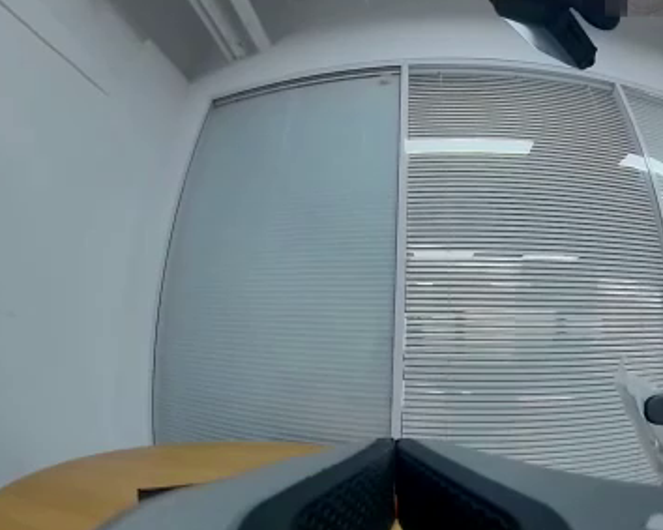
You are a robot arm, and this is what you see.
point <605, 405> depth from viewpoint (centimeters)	60.7
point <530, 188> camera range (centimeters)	91.7
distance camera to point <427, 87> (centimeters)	119.8
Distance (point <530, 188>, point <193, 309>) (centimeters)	147.5
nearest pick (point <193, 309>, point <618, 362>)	point <618, 362>
